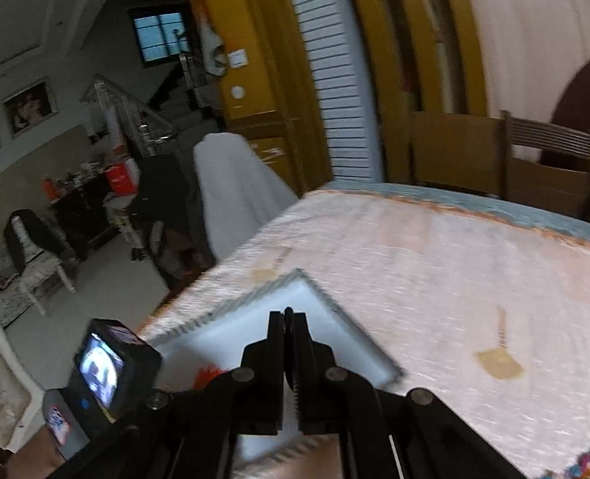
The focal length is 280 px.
Input: does pixel <250, 220> exceed 90 inches in distance from the camera
A: Yes B: No
Output: B: No
Input: does pixel <195, 403> exceed 6 inches in distance from the camera
A: No B: Yes
Output: A: No
Input: does pixel <71, 384> exceed 5 inches in distance from the camera
A: No B: Yes
Output: B: Yes
